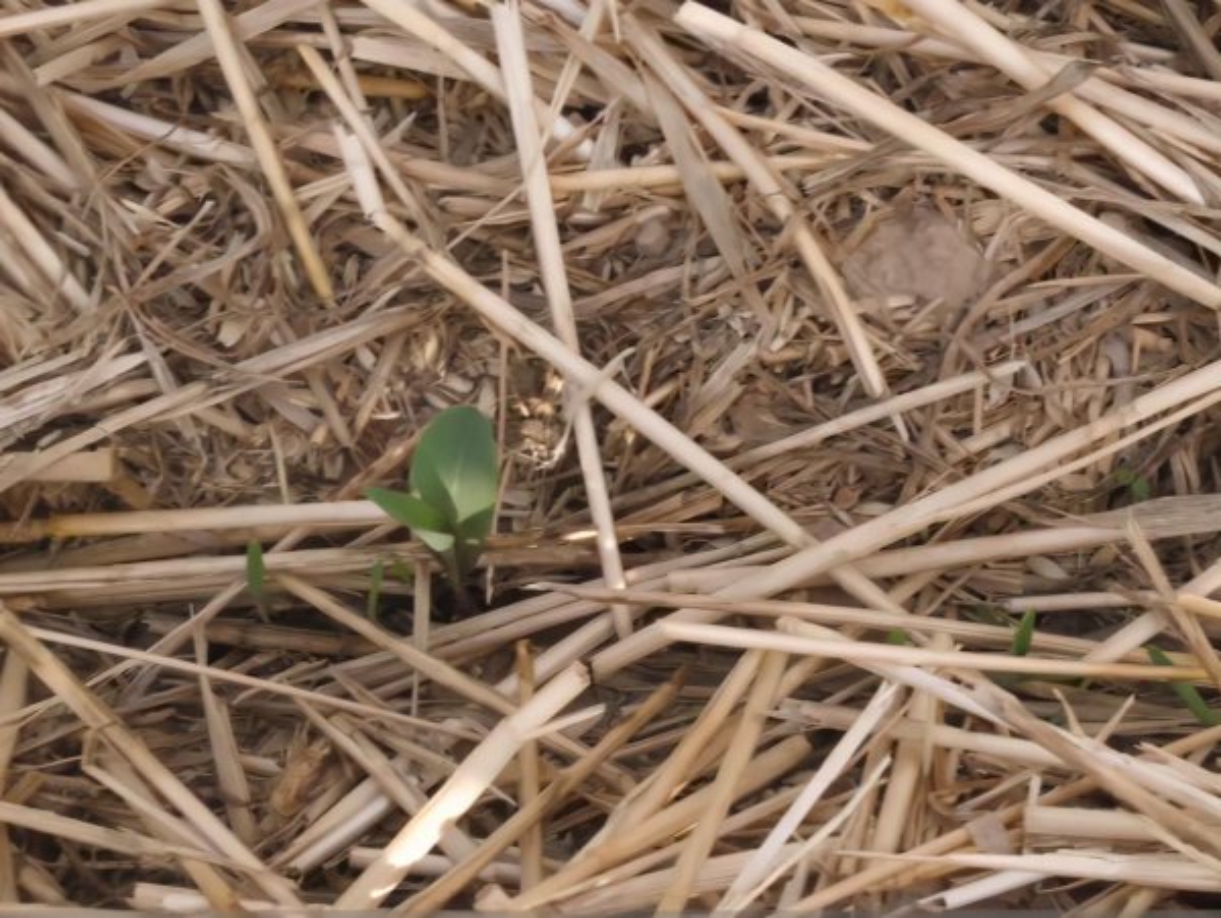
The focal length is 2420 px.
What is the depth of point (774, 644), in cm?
56.9
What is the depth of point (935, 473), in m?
0.625
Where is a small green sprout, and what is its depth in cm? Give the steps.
Location: (450, 489)
Endpoints: (450, 583), (460, 406)
Apparent size = √((460 - 450)² + (583 - 406)²) = 177 px
Actual size ≈ 4.3 cm
Distance from the camera = focal length × actual size / apparent size = 2420 × 4.3 / 177 = 58.8 cm
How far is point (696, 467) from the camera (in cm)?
60.9
